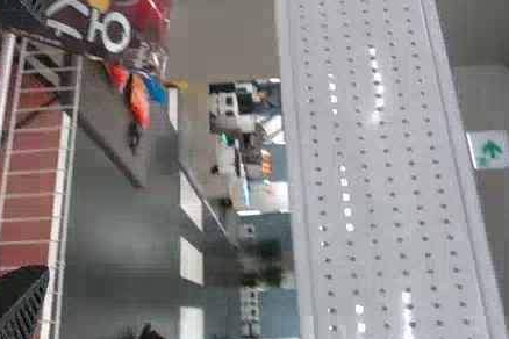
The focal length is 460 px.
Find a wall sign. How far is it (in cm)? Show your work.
Position in the image: (493, 151)
Edge pixels: (490, 131), (494, 170)
Size in pixels = √((494 − 490)² + (170 − 131)²) = 39 px
Physical size ≈ 20.9 cm
Depth = focal length × physical size / size in pixels = 460 × 20.9 / 39 = 246.5 cm
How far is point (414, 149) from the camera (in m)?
0.486
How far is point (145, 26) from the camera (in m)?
0.562
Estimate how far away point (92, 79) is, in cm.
136.9
